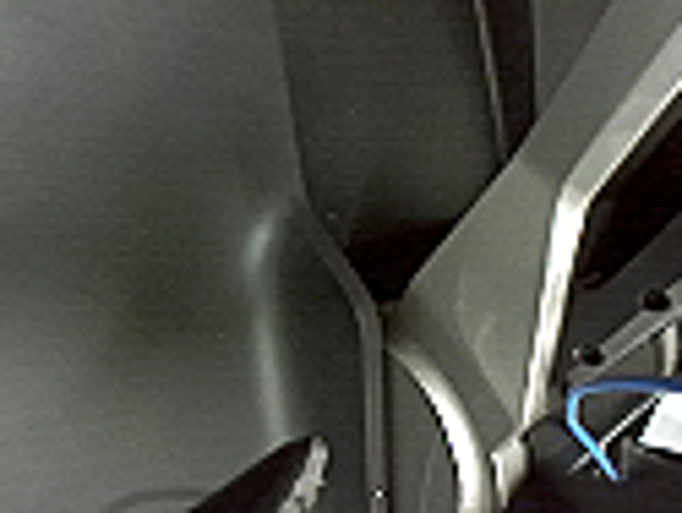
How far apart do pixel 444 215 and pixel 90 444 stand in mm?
242

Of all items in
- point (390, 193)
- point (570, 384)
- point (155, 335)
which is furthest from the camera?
point (390, 193)

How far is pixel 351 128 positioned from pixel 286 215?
84 mm

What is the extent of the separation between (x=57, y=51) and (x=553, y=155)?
17.8 cm

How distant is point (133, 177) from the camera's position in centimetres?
19.9

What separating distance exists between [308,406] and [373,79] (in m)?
0.19

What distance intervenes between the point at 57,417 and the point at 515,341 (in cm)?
17.6

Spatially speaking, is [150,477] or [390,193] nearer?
[150,477]

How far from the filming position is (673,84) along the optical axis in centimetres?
13.5

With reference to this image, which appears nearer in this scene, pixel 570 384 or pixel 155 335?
pixel 570 384

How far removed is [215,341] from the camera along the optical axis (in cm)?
22.1

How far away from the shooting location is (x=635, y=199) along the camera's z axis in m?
0.20

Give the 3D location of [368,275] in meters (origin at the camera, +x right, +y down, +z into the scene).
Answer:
(0.017, 0.012, 0.298)

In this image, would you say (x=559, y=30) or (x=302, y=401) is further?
(x=559, y=30)

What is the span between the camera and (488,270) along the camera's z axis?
0.616ft

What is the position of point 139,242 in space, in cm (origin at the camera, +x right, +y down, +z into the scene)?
(-8.0, -0.5, 20.2)

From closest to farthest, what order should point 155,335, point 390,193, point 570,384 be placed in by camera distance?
point 570,384
point 155,335
point 390,193

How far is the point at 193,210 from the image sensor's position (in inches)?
8.37

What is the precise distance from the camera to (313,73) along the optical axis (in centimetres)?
27.2

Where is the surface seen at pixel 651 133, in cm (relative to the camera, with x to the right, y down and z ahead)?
(9.9, -3.9, 15.0)

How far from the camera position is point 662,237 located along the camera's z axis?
148mm

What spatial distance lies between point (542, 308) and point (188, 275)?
14.4cm

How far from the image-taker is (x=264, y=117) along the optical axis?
22.7 centimetres
